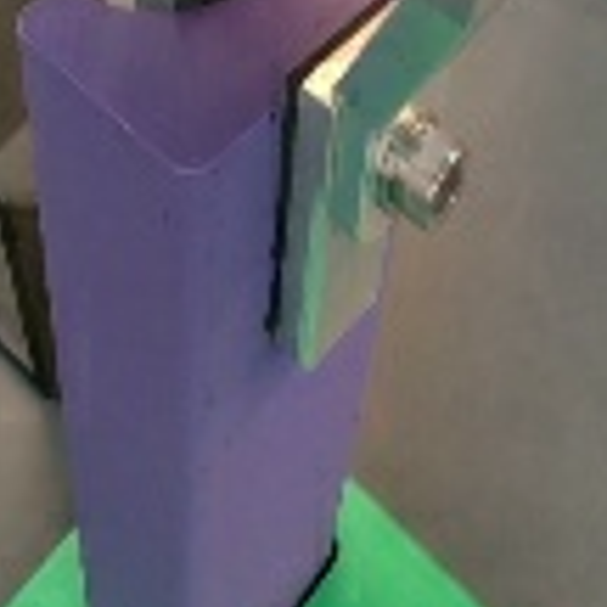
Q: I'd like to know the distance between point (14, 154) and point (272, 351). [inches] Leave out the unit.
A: 9.4
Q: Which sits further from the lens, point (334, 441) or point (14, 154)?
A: point (14, 154)
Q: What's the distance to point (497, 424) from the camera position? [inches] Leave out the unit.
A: 12.4
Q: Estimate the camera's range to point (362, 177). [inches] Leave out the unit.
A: 4.6
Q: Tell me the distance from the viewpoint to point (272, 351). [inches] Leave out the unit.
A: 5.9
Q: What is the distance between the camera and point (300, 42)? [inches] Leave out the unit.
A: 5.0
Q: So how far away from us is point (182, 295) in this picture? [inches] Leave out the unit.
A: 4.8
